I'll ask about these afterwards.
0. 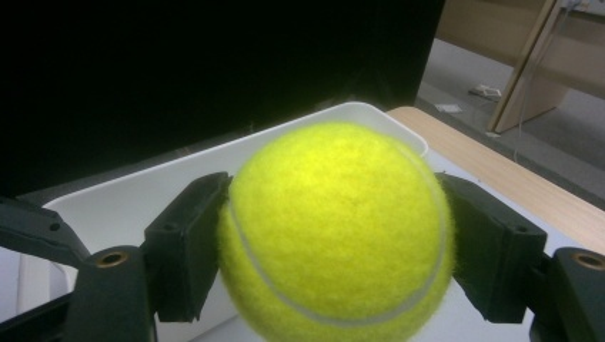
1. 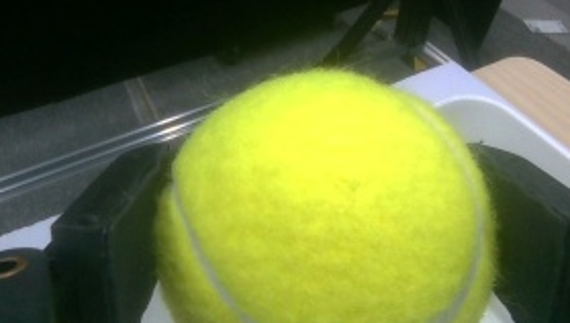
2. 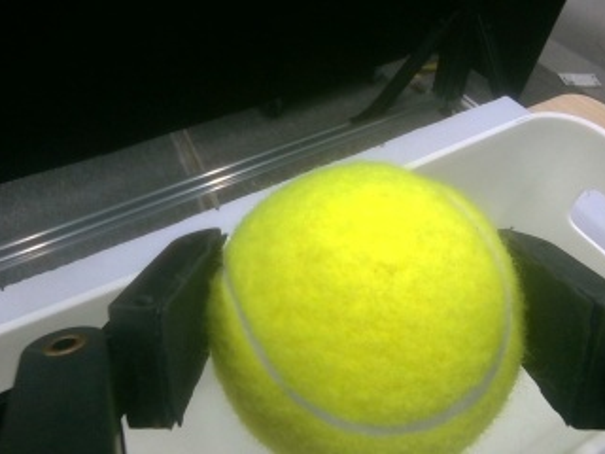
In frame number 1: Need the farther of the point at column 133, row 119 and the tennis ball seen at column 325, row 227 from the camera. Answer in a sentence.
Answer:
Of the point at column 133, row 119 and the tennis ball seen at column 325, row 227, the camera is farther from the point at column 133, row 119.
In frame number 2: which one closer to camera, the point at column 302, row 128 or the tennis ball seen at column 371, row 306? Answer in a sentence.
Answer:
The nearer to the camera, of the point at column 302, row 128 and the tennis ball seen at column 371, row 306, is the tennis ball seen at column 371, row 306.
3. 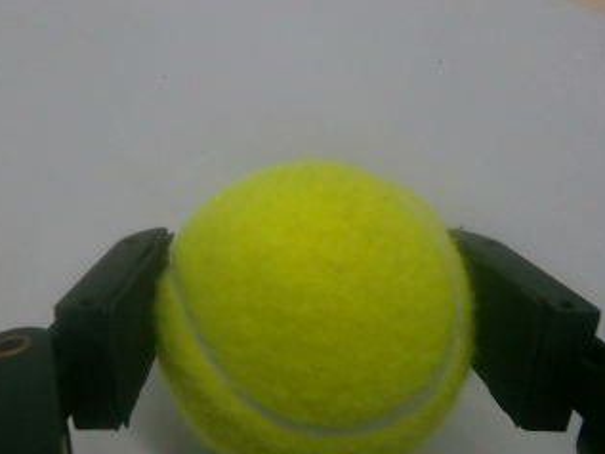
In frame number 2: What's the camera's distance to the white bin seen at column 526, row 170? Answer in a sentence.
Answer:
The distance from the camera to the white bin seen at column 526, row 170 comes out to 18.0 cm.
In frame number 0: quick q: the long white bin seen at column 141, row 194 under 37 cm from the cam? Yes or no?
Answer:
Yes.
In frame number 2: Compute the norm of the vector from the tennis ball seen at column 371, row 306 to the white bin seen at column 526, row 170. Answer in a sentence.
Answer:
The distance of the tennis ball seen at column 371, row 306 from the white bin seen at column 526, row 170 is about 14.8 cm.
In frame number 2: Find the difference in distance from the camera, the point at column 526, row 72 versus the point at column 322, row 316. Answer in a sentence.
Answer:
From the camera, the point at column 526, row 72 is more distant than the point at column 322, row 316 by 113.7 cm.
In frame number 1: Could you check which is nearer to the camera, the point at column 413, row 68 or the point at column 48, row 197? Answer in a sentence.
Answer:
In the depth comparison of the point at column 413, row 68 and the point at column 48, row 197, the closer one is the point at column 48, row 197.
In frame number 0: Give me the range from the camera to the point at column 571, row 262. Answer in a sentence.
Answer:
The distance from the camera to the point at column 571, row 262 is 6.2 cm.
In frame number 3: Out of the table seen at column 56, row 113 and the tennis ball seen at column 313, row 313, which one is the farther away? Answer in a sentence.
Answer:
For the table seen at column 56, row 113 versus the tennis ball seen at column 313, row 313, the deeper object is the table.
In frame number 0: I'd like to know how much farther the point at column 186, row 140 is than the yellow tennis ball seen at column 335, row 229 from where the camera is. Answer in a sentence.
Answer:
The point at column 186, row 140 sits deeper in the scene than the yellow tennis ball seen at column 335, row 229, by 121.6 cm.
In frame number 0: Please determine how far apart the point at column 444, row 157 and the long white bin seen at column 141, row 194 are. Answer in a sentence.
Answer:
As the crow flies, the point at column 444, row 157 to the long white bin seen at column 141, row 194 is 34.4 cm.
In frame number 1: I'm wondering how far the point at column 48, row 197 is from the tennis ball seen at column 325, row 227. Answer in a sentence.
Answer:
The direct distance between the tennis ball seen at column 325, row 227 and the point at column 48, row 197 works out to 119.7 cm.
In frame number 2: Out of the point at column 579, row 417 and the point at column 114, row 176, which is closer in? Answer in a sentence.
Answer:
Depth-wise, of the point at column 579, row 417 and the point at column 114, row 176, the nearer is the point at column 579, row 417.
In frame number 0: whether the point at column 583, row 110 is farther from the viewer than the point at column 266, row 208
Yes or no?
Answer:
Yes.
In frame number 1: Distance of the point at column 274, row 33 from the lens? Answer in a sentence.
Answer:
The point at column 274, row 33 lies at roughly 131.9 cm from the camera.
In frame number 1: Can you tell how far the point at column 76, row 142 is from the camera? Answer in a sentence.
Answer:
Measured from the camera, the point at column 76, row 142 is 120.6 cm away.
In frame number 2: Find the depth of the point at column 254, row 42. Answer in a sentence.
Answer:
In camera coordinates, the point at column 254, row 42 has a depth of 106.2 cm.
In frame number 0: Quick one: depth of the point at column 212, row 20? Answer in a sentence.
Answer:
The estimated depth of the point at column 212, row 20 from the camera is 100.4 cm.
